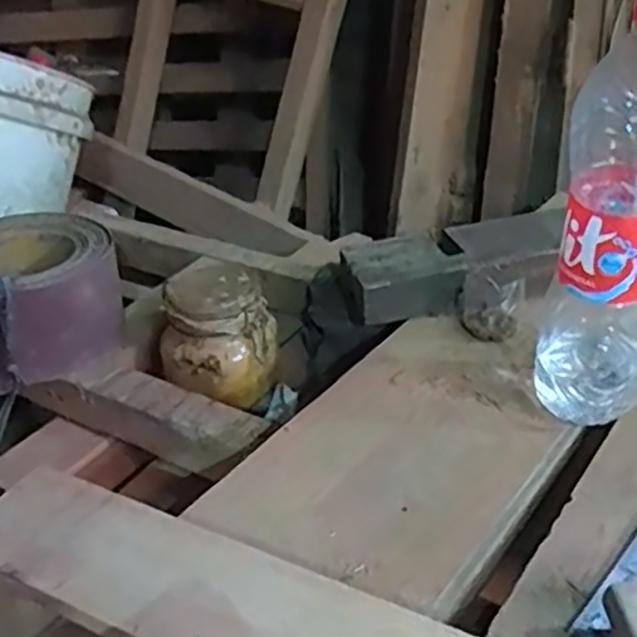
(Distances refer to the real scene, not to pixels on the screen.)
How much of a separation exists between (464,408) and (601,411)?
10.7 centimetres

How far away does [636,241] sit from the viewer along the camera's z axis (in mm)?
496

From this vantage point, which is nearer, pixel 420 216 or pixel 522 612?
pixel 522 612

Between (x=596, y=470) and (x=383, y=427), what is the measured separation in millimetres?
161

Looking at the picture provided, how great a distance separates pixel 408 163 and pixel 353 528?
0.712 metres

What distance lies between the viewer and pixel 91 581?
0.472m

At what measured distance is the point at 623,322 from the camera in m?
0.595

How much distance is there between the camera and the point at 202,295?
0.744 metres

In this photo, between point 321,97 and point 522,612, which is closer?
point 522,612

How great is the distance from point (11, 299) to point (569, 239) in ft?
1.560

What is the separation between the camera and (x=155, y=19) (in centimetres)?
132.9

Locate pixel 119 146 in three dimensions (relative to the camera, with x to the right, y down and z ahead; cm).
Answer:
(-36.5, -31.6, 138.5)

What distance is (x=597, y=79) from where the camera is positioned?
47.8 cm

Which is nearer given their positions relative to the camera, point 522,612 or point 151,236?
point 522,612

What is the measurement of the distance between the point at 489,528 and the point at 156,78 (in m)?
1.165

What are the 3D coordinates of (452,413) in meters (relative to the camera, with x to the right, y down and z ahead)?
(0.109, 0.077, 0.616)

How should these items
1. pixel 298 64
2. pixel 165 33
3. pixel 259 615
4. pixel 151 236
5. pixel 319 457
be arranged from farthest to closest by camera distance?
1. pixel 165 33
2. pixel 298 64
3. pixel 151 236
4. pixel 319 457
5. pixel 259 615

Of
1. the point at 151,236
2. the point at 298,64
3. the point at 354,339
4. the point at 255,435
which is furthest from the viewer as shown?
the point at 298,64

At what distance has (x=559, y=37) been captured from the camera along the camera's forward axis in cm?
99.6

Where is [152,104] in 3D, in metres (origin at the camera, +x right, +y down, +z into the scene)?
(-0.318, -0.409, 1.442)

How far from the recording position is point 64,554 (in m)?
0.503

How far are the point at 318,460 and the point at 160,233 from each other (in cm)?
51.3

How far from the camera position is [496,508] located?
534mm
